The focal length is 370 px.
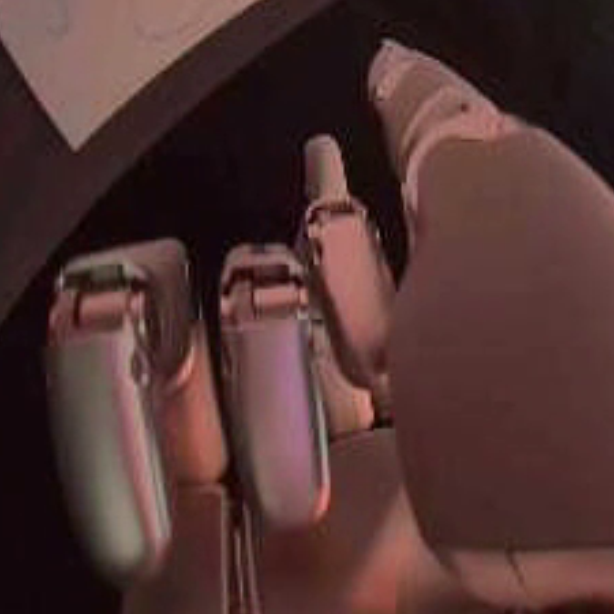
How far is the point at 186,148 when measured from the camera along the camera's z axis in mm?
311

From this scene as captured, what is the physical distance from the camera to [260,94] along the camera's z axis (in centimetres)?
33.3

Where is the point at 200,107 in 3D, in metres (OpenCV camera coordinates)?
(-0.102, -0.135, 0.310)

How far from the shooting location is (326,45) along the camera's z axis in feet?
1.173

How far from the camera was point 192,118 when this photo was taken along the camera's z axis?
0.309 meters

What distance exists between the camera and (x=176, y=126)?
0.990 feet

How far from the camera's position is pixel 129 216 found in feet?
0.983

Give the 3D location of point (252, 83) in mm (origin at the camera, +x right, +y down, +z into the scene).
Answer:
(-60, -165, 328)

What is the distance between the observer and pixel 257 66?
0.328 meters

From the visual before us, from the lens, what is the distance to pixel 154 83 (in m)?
0.242

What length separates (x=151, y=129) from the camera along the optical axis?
0.278 metres
